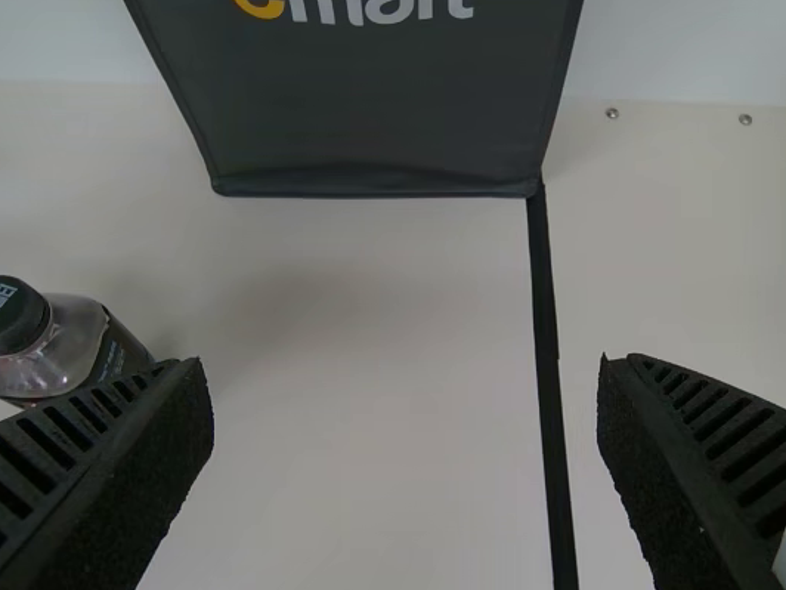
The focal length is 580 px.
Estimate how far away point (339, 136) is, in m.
0.461
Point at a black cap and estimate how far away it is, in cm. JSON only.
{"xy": [9, 312], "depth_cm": 29.2}
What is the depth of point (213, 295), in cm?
48.2
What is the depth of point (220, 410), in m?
0.440
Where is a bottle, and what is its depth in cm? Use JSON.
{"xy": [46, 346], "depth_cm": 31.1}
